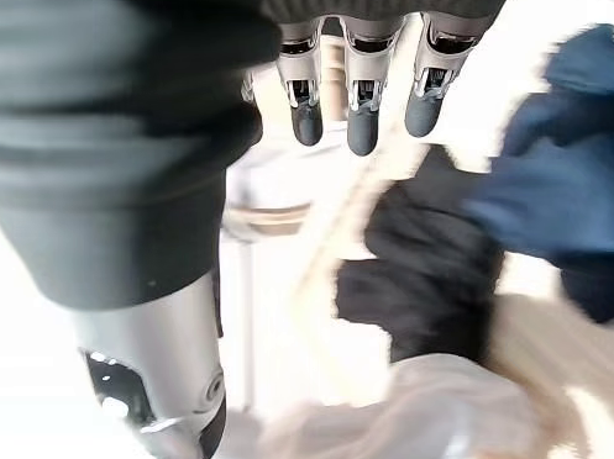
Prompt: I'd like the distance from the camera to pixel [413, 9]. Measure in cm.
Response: about 9 centimeters

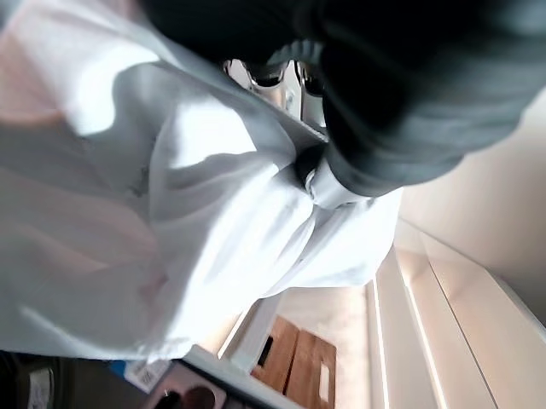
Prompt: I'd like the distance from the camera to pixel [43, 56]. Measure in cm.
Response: about 10 centimeters

